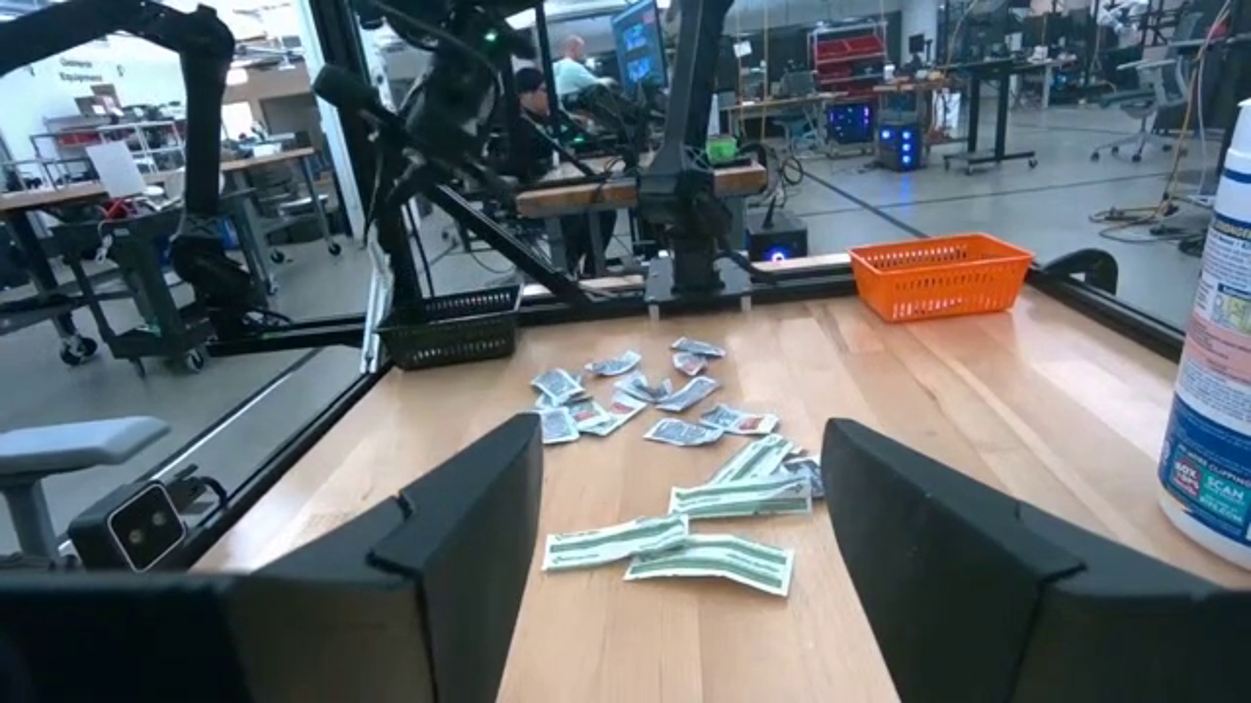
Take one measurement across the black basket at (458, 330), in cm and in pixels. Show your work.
Actual size ≈ 14.3 cm
Edge pixels: (381, 338), (514, 320)
Size in pixels = √((514 − 381)² + (338 − 320)²) = 134 px
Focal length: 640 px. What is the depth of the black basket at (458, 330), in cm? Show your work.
Depth = focal length × actual size ÷ size in pixels = 640 × 14.3 ÷ 134 = 68.3 cm
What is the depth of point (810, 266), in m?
0.793
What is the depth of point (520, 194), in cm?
193.1
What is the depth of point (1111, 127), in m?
4.475
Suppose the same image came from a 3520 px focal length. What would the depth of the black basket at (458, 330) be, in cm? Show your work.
Depth = focal length × actual size ÷ size in pixels = 3520 × 14.3 ÷ 134 = 375.6 cm
